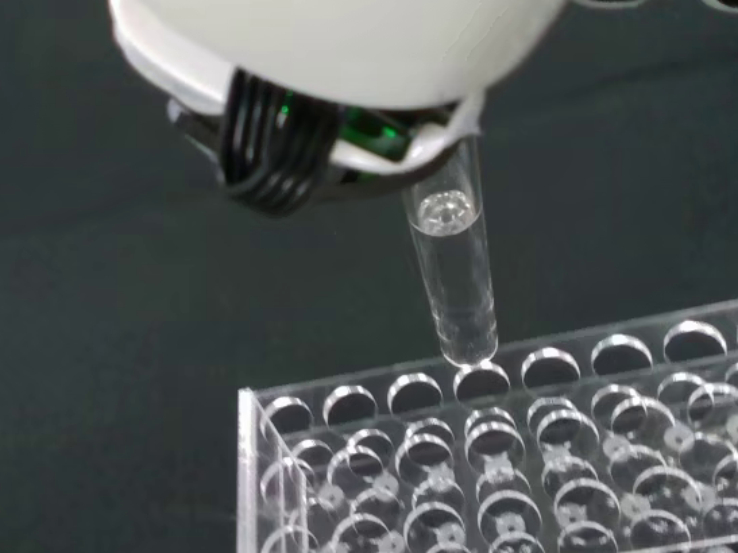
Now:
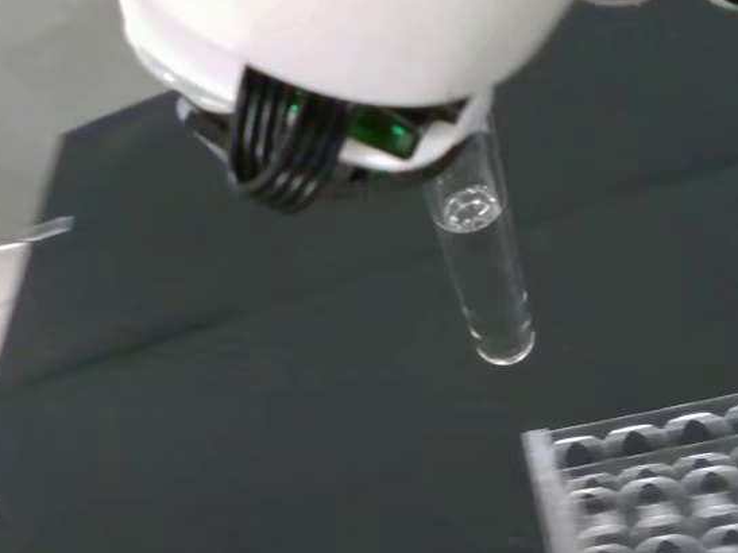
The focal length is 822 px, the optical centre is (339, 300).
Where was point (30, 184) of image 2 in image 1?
out of view
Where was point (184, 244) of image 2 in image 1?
out of view
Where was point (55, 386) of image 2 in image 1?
out of view
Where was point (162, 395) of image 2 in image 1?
out of view
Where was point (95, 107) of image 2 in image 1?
out of view
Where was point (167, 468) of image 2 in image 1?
out of view
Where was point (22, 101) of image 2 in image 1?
out of view
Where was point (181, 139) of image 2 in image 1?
out of view
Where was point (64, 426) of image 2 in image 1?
out of view
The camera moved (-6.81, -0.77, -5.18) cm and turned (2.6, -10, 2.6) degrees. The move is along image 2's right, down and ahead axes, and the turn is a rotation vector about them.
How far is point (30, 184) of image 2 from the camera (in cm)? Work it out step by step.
Match in image 1: out of view, so can't triangulate
Depth ≈ 116.9 cm
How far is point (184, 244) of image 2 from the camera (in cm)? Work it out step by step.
Match in image 1: out of view, so can't triangulate
Depth ≈ 67.0 cm
